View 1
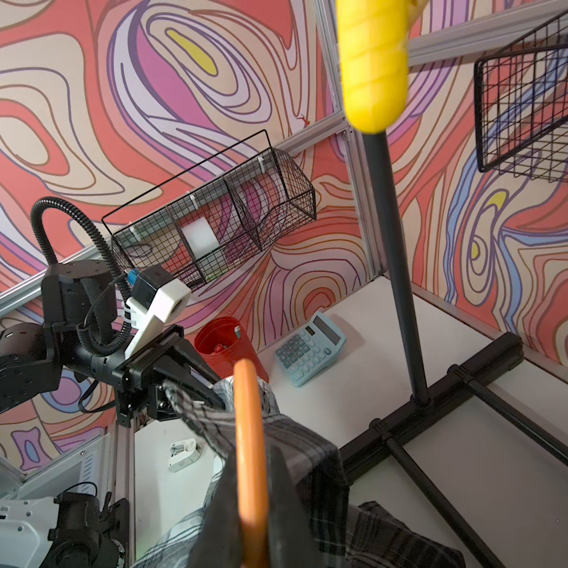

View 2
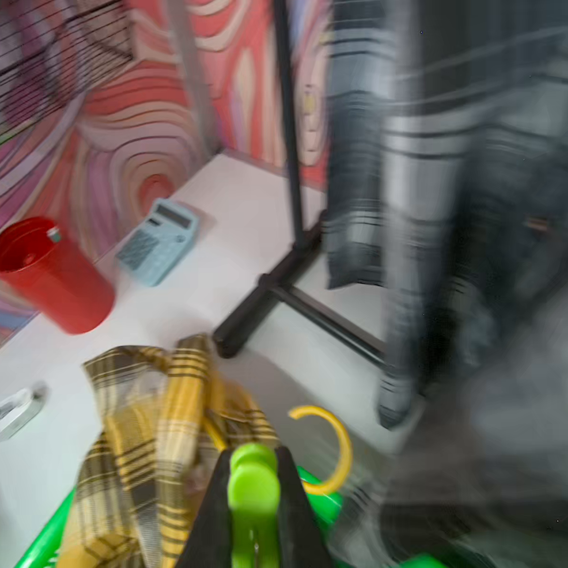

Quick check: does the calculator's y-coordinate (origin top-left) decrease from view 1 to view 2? Yes.
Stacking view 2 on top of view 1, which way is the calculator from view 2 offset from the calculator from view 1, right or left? Left.
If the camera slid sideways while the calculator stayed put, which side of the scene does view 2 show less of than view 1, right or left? Left.
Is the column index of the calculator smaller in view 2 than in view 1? Yes.
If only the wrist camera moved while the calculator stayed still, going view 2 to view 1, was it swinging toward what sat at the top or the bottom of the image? The top.
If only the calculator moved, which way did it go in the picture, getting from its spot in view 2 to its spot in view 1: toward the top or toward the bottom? Toward the bottom.
